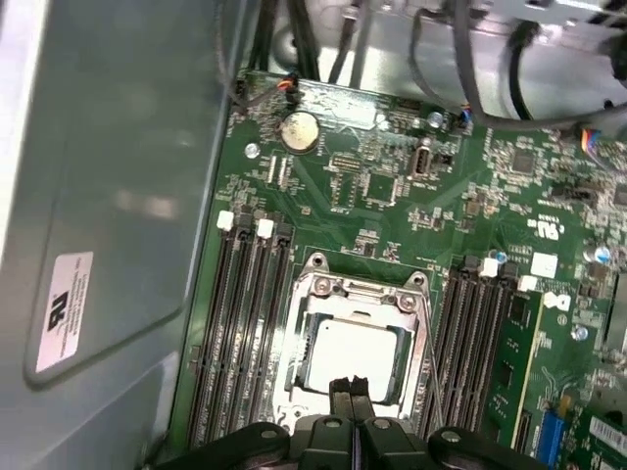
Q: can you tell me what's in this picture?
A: it's a view down into an open metal computer case, with a green motherboard, a cpu in its socket, memory slots on both sides, some cables along the top and a black gripper at the bottom.
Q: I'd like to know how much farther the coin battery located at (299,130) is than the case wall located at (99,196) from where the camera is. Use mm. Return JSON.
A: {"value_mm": 96}
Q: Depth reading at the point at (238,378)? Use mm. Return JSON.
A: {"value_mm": 210}
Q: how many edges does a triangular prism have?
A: a triangular prism has nine edges.
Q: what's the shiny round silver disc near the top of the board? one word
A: battery
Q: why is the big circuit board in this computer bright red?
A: it's actually green, not red.
